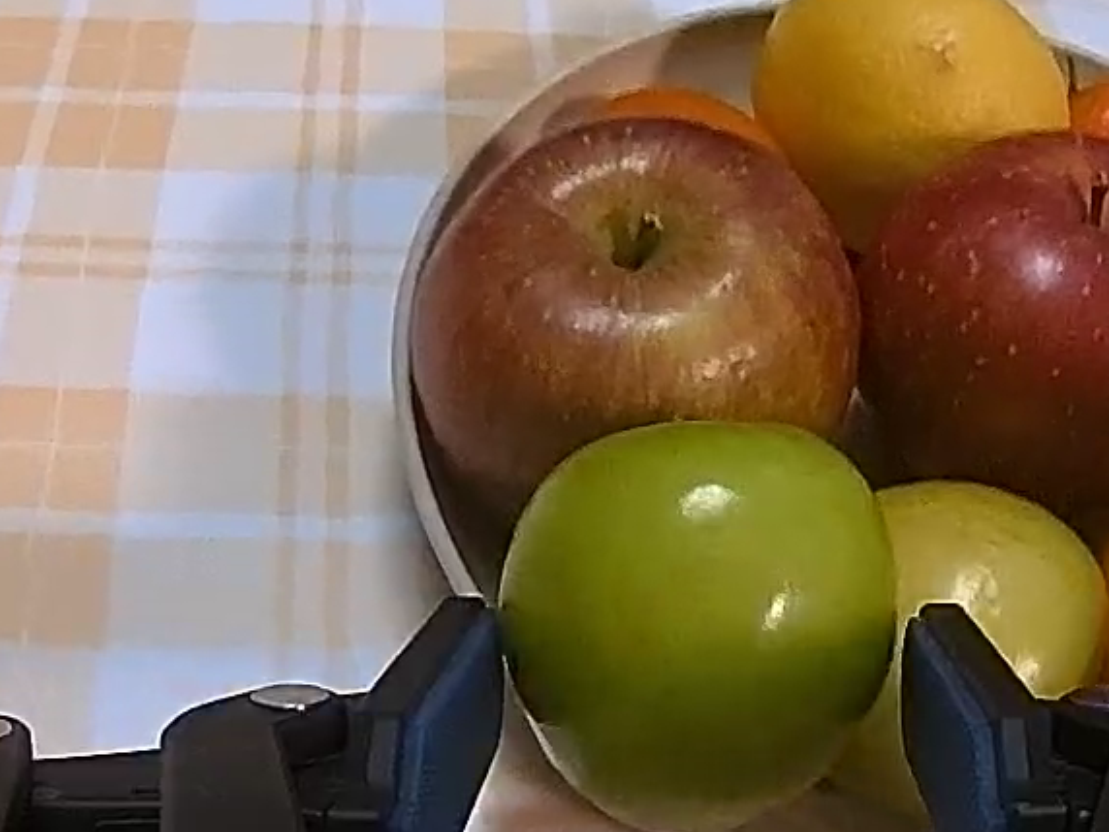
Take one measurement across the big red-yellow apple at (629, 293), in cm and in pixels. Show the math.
Actual size: about 6.2 cm
Edge pixels: (407, 350), (840, 241)
Size in the image = sqrt((840 - 407)^2 + (350 - 241)^2) = 447 px
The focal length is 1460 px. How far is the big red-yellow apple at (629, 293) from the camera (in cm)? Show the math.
Distance = focal length * actual size / size in the image = 1460 * 6.2 / 447 = 20.3 cm
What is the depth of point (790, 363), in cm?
19.3
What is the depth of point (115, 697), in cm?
19.7
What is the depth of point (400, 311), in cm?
22.0
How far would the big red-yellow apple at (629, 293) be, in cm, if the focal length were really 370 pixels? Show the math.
Distance = focal length * actual size / size in the image = 370 * 6.2 / 447 = 5.1 cm
